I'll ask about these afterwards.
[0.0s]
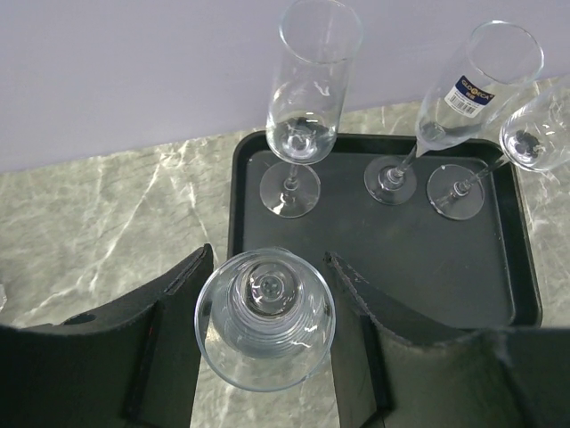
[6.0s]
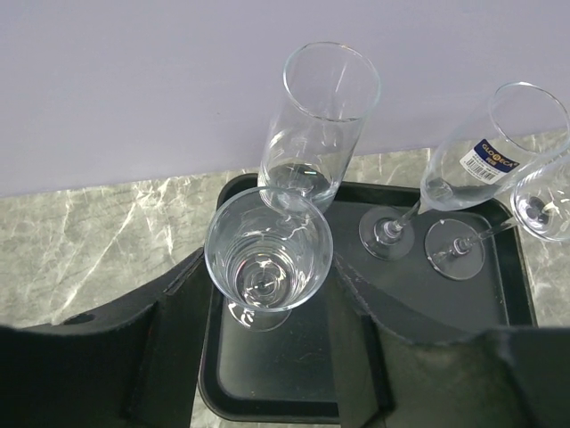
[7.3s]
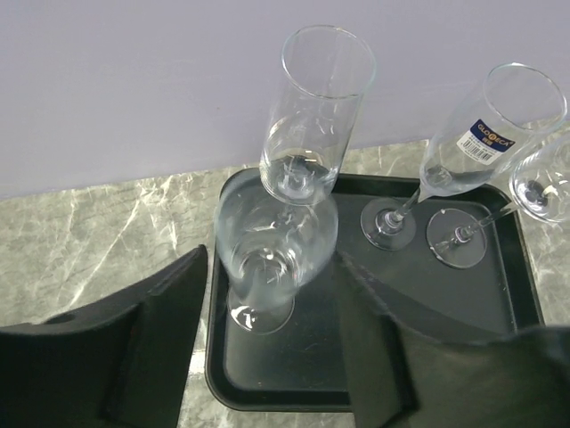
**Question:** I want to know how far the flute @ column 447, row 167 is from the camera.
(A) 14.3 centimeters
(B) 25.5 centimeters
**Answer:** (B) 25.5 centimeters

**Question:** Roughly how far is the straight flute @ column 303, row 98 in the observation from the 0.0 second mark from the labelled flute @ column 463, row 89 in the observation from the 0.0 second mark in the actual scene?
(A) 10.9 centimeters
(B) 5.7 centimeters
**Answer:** (A) 10.9 centimeters

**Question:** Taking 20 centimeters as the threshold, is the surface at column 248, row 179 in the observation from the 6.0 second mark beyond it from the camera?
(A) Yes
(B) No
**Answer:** (A) Yes

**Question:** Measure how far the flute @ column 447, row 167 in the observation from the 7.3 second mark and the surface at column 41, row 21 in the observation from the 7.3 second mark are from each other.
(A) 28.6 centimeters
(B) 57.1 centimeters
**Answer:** (A) 28.6 centimeters

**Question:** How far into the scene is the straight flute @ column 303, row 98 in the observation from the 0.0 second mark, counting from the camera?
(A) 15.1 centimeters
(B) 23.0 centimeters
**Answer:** (B) 23.0 centimeters

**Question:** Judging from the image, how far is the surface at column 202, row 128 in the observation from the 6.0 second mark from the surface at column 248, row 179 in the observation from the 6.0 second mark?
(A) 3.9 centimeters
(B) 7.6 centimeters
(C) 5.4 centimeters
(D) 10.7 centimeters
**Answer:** (B) 7.6 centimeters

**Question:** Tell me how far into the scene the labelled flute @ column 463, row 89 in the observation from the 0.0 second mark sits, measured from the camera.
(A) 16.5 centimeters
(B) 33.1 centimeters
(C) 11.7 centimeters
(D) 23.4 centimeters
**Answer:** (D) 23.4 centimeters

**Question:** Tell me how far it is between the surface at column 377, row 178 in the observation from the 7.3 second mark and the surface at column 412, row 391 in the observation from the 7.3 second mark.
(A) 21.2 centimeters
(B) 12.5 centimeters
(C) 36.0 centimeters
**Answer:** (C) 36.0 centimeters

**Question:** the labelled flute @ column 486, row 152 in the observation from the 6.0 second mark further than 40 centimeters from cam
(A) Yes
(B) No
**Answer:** (B) No

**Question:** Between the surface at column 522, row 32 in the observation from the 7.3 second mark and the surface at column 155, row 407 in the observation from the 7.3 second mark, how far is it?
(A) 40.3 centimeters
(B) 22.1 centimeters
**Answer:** (A) 40.3 centimeters

